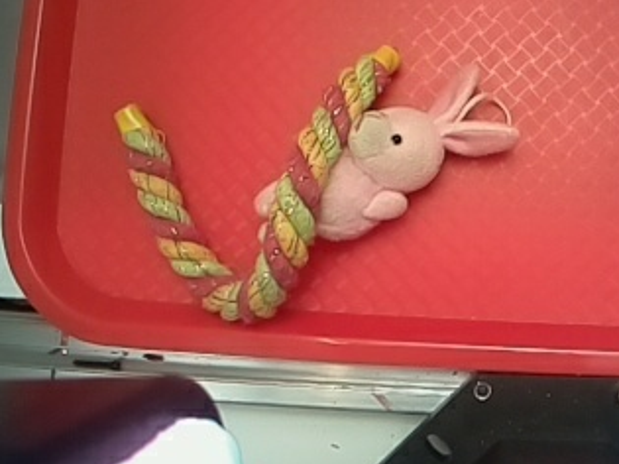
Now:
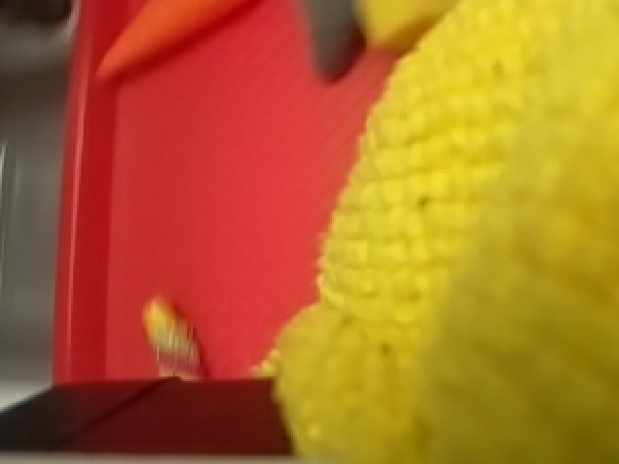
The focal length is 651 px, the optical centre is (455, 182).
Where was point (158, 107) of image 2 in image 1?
out of view
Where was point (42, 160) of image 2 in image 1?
out of view
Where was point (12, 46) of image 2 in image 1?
out of view
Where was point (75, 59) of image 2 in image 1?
out of view
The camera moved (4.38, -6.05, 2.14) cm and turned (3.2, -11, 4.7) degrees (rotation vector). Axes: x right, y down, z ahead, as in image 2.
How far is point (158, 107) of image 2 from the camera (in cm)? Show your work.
Match in image 1: out of view, so can't triangulate
Depth: about 31.3 cm
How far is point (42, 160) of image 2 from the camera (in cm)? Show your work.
Match in image 1: out of view, so can't triangulate
Depth: about 32.7 cm
